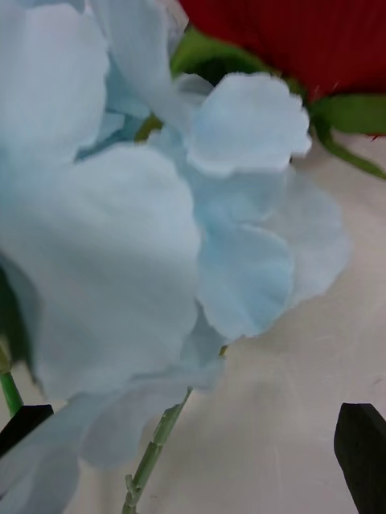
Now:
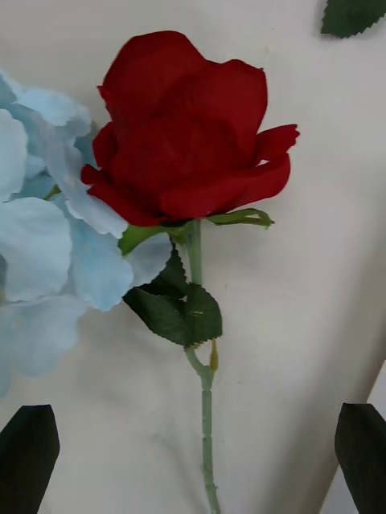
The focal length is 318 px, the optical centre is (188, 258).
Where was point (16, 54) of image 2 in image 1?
out of view
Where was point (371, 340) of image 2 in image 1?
out of view
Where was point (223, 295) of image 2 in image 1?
out of view
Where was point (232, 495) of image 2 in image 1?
out of view
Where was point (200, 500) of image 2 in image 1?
out of view
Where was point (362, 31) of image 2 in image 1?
out of view
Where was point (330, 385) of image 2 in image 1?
out of view
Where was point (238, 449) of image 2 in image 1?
out of view
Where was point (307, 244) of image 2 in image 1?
out of view
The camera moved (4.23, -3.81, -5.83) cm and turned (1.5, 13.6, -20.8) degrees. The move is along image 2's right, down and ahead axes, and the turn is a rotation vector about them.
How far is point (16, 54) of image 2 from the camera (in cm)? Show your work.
Same point in image 1: out of view, so can't triangulate
Depth ≈ 15.3 cm
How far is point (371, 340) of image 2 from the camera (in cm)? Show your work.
Same point in image 1: out of view, so can't triangulate
Depth ≈ 19.7 cm
